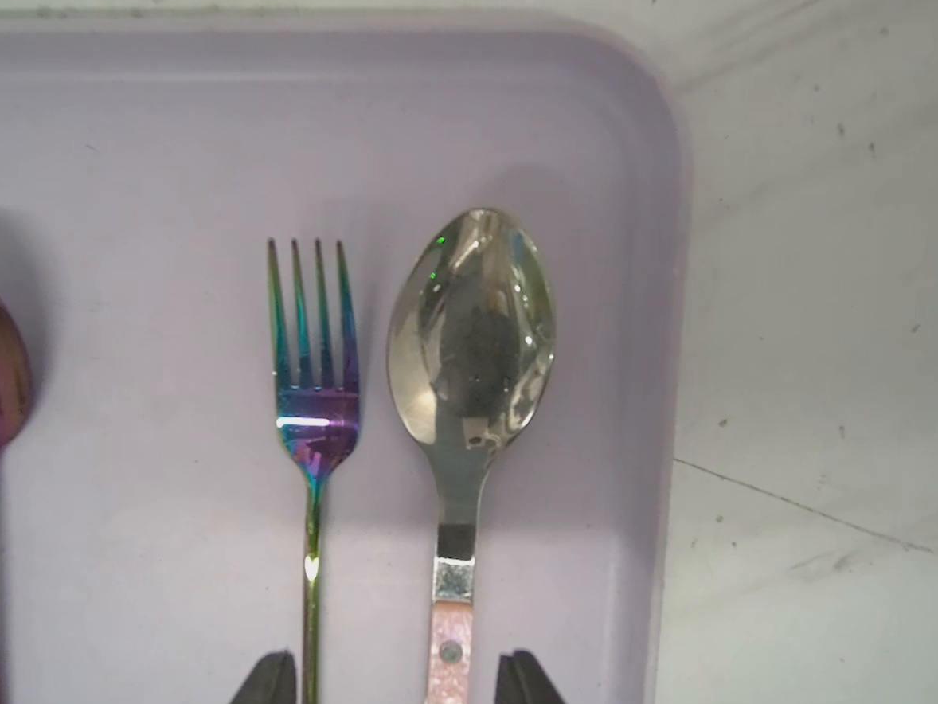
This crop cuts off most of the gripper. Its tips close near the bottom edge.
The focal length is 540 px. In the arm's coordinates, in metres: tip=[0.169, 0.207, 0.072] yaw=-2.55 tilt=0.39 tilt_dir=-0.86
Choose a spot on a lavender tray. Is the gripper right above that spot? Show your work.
Lavender tray: pixel (150, 104)
Spot straight below the gripper: (416, 553)
Error right in the image ≈ -0.070 m
Error up in the image ≈ 0.112 m
Image right, in the arm's axes = (cos(yaw), sin(yaw)) = (cos(-2.55), sin(-2.55)) = (-0.830, -0.558)
Image up, in the arm's axes = (-sin(yaw), cos(yaw)) = (0.558, -0.830)
Move = error right × image right + error up × image up = -0.070 × (-0.830, -0.558) + 0.112 × (0.558, -0.830) = (0.121, -0.054) m
Target = tip + move = (0.169, 0.207) + (0.121, -0.054) = (0.290, 0.153) m
Length of the move = √(0.121² + (-0.054)²) = 0.133 m
Lined up (within 0.02 m)? 0.133 ≥ 0.02, so no
